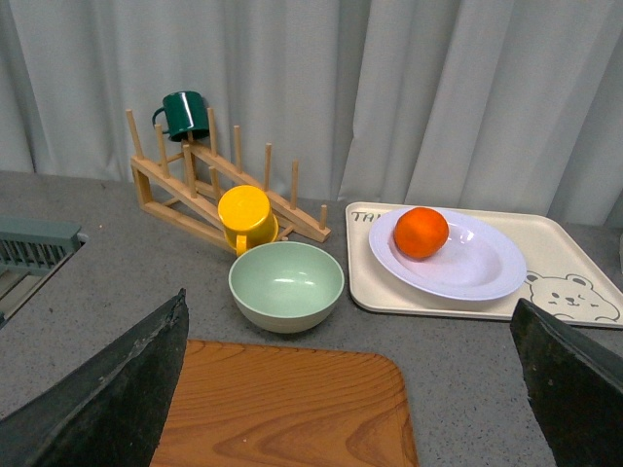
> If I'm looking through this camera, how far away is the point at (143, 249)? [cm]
About 58.8cm.
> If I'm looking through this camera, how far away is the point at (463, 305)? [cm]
About 52.1cm.
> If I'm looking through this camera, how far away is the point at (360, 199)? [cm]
About 74.9cm.
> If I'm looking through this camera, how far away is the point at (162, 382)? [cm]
About 8.4cm.
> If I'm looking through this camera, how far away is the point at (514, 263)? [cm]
About 57.3cm.
